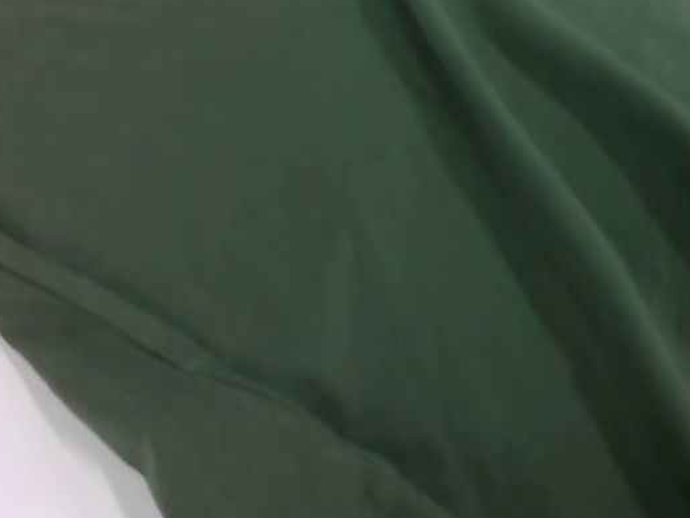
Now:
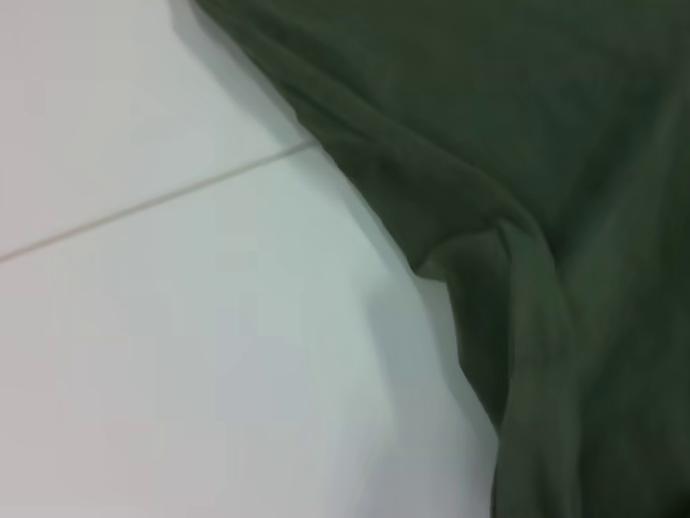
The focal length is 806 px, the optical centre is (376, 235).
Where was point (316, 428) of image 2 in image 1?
out of view
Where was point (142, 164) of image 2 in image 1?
out of view
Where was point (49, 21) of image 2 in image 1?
out of view
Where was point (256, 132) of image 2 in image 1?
out of view
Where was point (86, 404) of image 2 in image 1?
out of view
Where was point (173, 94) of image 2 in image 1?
out of view
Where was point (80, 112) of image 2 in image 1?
out of view
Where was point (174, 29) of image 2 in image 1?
out of view
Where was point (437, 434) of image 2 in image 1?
out of view
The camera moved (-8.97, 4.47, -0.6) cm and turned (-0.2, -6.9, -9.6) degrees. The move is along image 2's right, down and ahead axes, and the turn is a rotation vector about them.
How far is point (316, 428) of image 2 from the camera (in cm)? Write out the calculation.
In image 1: out of view, so can't triangulate
Estimated depth ≈ 25.5 cm
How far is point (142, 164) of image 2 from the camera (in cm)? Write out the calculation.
In image 1: out of view, so can't triangulate
Estimated depth ≈ 32.6 cm
